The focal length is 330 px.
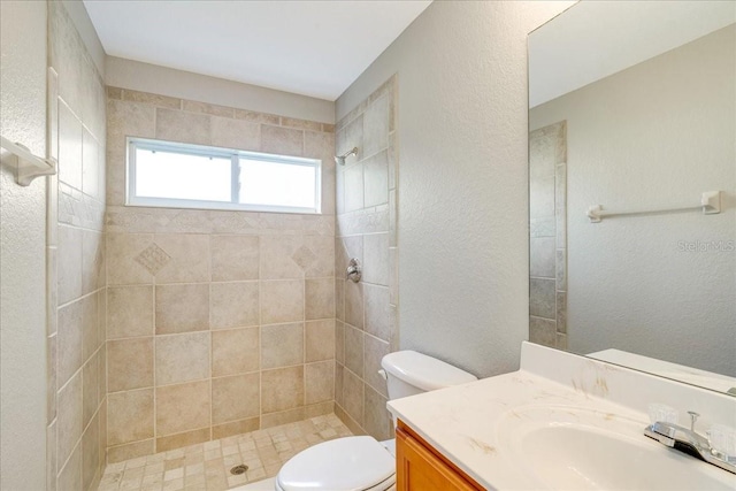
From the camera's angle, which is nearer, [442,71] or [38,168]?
[38,168]

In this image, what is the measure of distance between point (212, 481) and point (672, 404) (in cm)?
214

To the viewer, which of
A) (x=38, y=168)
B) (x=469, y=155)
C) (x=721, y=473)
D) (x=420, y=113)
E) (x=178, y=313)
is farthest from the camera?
(x=178, y=313)

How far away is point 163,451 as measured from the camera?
82.9 inches

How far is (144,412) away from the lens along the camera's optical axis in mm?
2066

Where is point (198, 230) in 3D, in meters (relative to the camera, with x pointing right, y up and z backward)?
(-1.12, 0.10, -2.21)

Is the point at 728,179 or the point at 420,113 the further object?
the point at 420,113

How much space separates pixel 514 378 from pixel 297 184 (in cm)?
206

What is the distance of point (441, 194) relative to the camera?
1505 mm

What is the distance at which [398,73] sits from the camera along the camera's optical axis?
71.6 inches

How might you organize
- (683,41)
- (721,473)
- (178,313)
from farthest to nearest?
(178,313)
(683,41)
(721,473)

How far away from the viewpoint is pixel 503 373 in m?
1.21

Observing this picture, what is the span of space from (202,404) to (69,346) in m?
1.03

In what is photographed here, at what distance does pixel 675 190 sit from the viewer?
2.62ft

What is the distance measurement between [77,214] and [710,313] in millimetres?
2235

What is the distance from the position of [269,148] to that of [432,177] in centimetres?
139

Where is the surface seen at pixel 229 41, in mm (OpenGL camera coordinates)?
(-780, 1145, -1878)

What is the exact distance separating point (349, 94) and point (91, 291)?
196 centimetres

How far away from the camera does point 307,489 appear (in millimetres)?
1167

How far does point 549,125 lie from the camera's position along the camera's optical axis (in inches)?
42.1

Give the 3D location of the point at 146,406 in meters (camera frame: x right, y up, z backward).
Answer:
(-1.37, -1.00, -2.07)

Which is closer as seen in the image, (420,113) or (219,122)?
(420,113)

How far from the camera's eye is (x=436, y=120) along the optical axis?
153 centimetres
